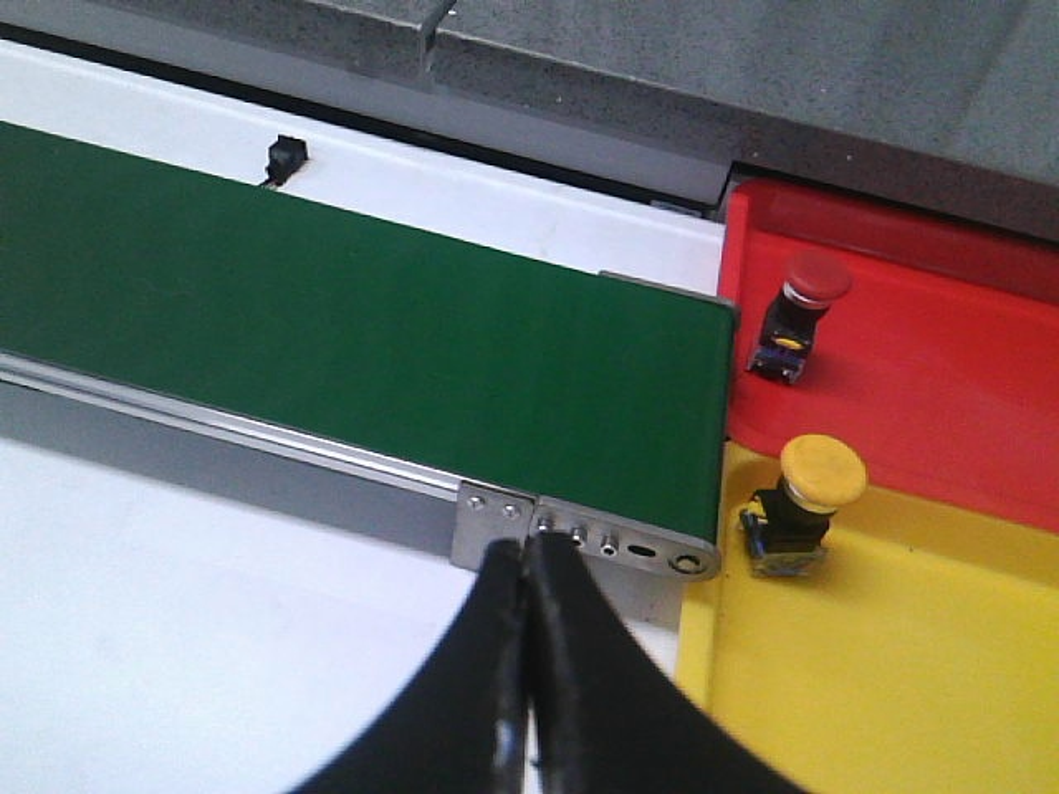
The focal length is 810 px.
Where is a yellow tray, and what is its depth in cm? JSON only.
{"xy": [891, 670], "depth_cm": 38.2}
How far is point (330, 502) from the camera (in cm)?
40.9
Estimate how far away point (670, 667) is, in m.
0.373
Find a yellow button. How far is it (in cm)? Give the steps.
Position in the image: (824, 475)
Opposite edges: (809, 435), (838, 506)
Size in the image = √((838 - 809)² + (506 - 435)²) = 77 px
True size ≈ 3.4 cm
Depth = focal length × true size / size in the image = 810 × 3.4 / 77 = 35.8 cm
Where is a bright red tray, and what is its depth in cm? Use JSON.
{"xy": [932, 371], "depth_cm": 52.0}
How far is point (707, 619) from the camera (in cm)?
36.8
